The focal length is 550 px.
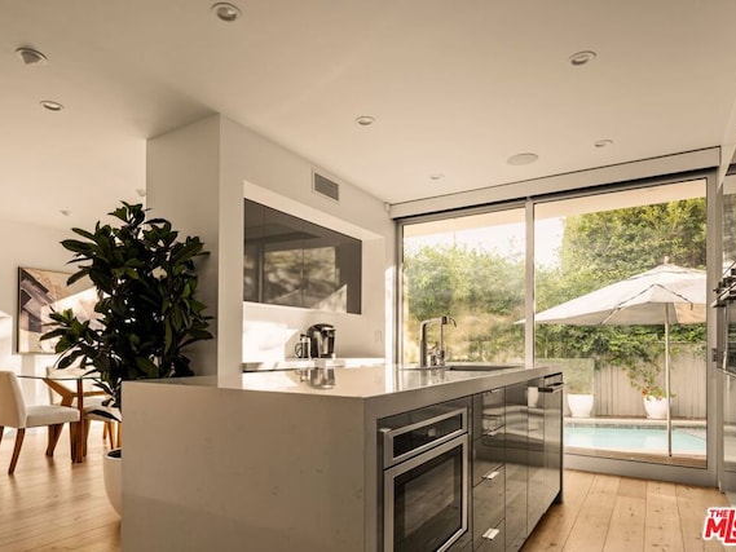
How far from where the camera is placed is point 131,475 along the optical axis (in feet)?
6.33

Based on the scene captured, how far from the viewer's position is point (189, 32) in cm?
257

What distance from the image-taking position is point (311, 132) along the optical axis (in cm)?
382

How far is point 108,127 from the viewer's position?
11.9 ft

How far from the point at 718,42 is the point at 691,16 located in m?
0.34

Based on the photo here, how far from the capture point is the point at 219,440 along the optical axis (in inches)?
66.0

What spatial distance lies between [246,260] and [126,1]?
2.05 meters

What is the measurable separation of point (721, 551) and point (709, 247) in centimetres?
233

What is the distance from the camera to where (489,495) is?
2.21m

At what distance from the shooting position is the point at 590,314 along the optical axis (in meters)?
4.72

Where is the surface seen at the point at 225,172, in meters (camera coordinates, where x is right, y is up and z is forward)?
(-0.92, 0.67, 3.52)

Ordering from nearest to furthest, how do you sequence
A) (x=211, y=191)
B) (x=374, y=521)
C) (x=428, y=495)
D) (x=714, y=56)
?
(x=374, y=521), (x=428, y=495), (x=714, y=56), (x=211, y=191)

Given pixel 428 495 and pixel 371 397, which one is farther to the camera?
pixel 428 495

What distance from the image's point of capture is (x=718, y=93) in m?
3.29

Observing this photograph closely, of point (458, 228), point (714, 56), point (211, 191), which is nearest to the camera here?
point (714, 56)

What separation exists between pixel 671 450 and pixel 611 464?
466mm

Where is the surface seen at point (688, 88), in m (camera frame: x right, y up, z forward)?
(1.85, 1.08, 3.23)

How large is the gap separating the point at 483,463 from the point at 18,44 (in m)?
2.86

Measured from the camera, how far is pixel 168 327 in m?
3.11

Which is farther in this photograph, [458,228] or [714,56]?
[458,228]

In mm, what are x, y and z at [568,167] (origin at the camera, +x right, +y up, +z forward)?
(1693, 919, 4697)

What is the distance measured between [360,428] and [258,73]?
226cm

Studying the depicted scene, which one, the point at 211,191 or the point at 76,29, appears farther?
the point at 211,191
